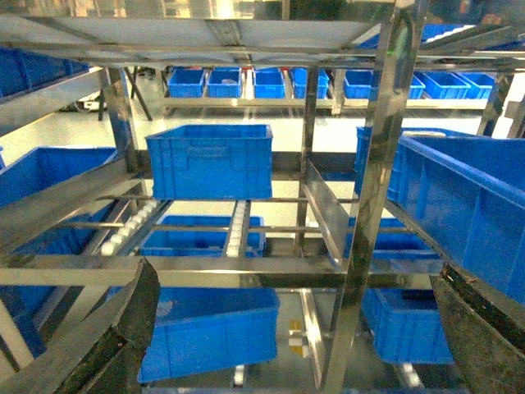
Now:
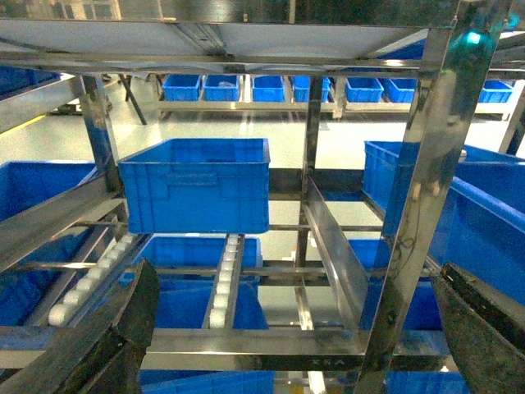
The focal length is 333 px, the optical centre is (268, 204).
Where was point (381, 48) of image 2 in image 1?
[356, 39]
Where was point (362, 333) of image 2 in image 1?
[345, 260]
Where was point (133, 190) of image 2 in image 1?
[158, 162]
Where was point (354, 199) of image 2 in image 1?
[347, 179]
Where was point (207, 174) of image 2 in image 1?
[220, 147]
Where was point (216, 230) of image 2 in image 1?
[226, 196]
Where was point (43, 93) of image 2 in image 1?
[79, 82]
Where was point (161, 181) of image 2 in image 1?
[181, 154]
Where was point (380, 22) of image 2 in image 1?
[347, 18]
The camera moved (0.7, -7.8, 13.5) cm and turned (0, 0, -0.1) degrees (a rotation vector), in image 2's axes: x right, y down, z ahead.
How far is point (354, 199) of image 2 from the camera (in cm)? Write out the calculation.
Match in image 1: (347, 179)
Lens distortion: small
Without the rotation = (347, 179) rotated by (0, 0, 0.1) degrees = (347, 179)
Parallax in y = 179 − 199 = -20 px
Pixels from centre = 179 − 204 = -25 px
Depth = (focal length × move down − pixels from centre × move ahead) ÷ parallax = (333 × (-7.8) − (-25) × 13.5) ÷ (-20) = (-2597.4 − (-337.5)) ÷ (-20) = -2259.9 ÷ (-20) = 113.0 cm
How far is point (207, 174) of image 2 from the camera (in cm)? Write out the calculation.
Match in image 1: (220, 147)
Lens distortion: small
Without the rotation = (220, 147) rotated by (0, 0, 0.1) degrees = (220, 147)
Parallax in y = 147 − 174 = -27 px
Pixels from centre = 147 − 204 = -57 px
Depth = (focal length × move down − pixels from centre × move ahead) ÷ parallax = (333 × (-7.8) − (-57) × 13.5) ÷ (-27) = (-2597.4 − (-769.5)) ÷ (-27) = -1827.9 ÷ (-27) = 67.7 cm
